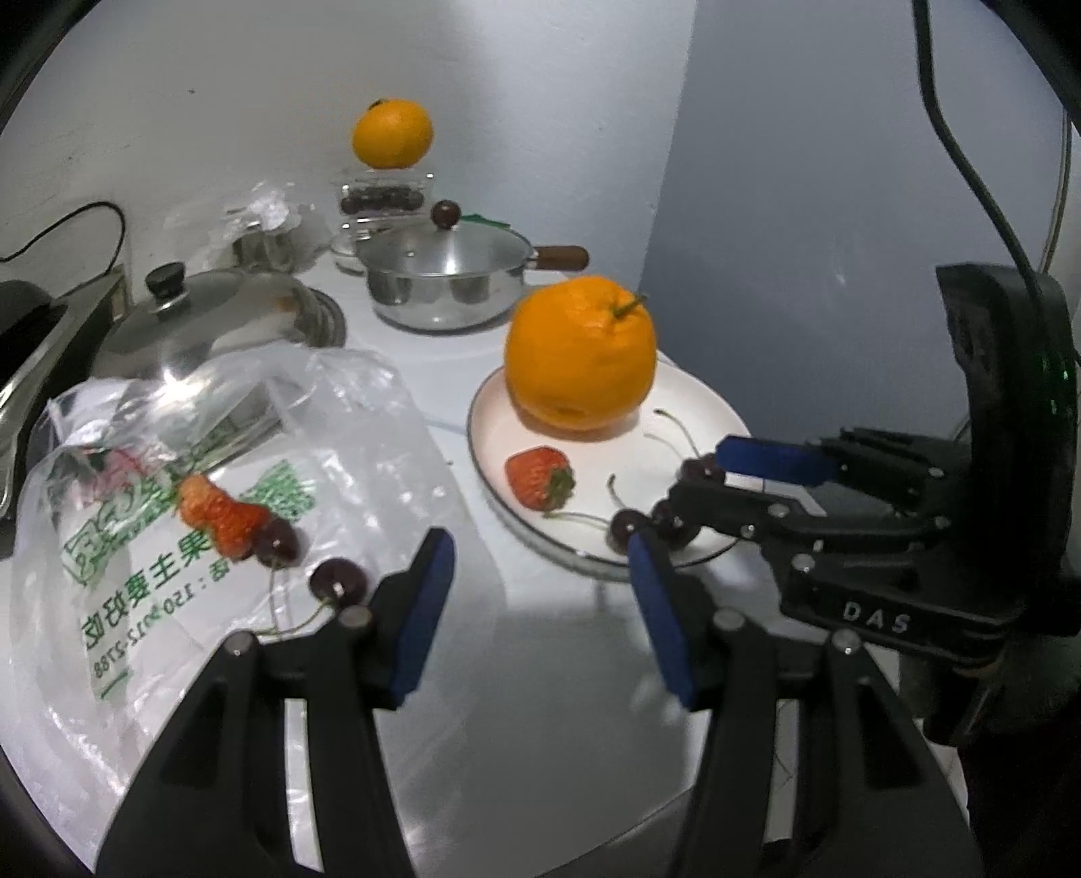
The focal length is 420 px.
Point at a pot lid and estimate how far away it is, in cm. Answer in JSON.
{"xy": [440, 248], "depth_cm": 33.9}
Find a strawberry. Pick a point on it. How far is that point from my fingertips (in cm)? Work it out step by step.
Where the fingertips would meet: pixel (538, 545), depth ≈ 13.1 cm
Strawberry: pixel (538, 473), depth ≈ 20.6 cm
Forward = object depth − fingertip depth = 20.6 − 13.1 = 7.5 cm
Right of the fingertips ≈ 0.0 cm
Down from the fingertips ≈ -1.7 cm
Straight-line distance = √(forward² + right² + down²) = √(7.5² + 0.0² + (-1.7)²) = 7.7 cm
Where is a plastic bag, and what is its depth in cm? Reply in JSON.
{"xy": [355, 443], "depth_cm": 18.0}
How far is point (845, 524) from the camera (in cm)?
10.1
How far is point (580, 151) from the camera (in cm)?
59.5
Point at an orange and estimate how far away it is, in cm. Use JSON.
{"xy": [580, 358], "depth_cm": 21.3}
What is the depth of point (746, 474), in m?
0.175
